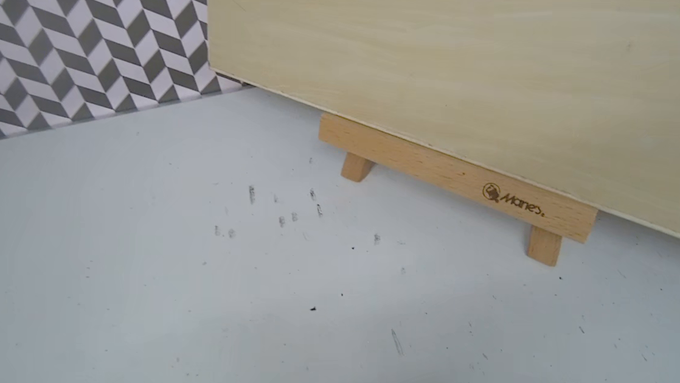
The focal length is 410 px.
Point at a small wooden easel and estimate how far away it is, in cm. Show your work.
Location: (561, 219)
Opposite edges: (319, 135), (584, 241)
Size in pixels = sqrt((584 - 319)^2 + (241 - 135)^2) = 285 px
True size: about 19.0 cm
Depth = focal length * true size / size in pixels = 410 * 19.0 / 285 = 27.3 cm
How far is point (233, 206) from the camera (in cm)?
32.6
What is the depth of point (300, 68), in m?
0.327
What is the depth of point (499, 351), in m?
0.234
